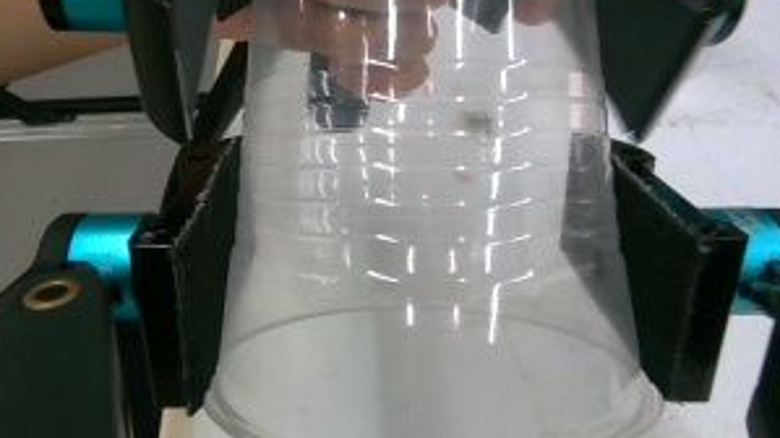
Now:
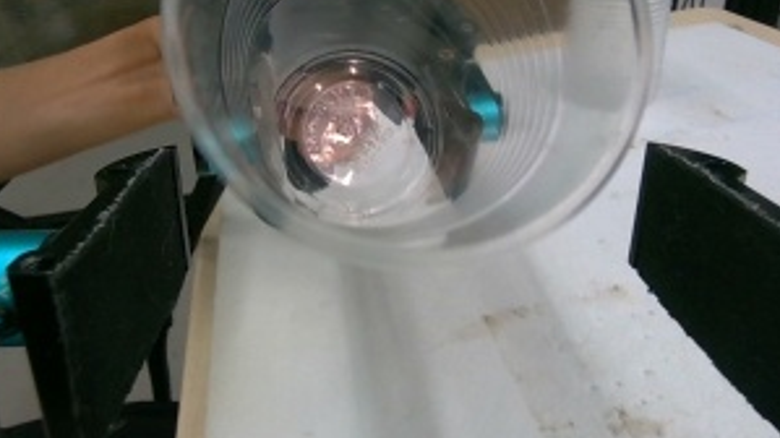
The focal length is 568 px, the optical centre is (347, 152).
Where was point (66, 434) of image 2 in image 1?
on the gripper
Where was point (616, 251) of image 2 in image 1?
hidden
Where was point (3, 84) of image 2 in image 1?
out of view
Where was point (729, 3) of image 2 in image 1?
out of view
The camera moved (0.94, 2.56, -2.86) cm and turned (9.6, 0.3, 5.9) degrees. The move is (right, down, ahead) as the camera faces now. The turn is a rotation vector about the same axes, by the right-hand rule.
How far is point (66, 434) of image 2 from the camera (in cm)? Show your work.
In image 1: it moves with the camera, so can't triangulate
Depth ≈ 6.5 cm
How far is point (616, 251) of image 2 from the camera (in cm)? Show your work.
In image 1: hidden, so can't triangulate
Depth ≈ 31.3 cm
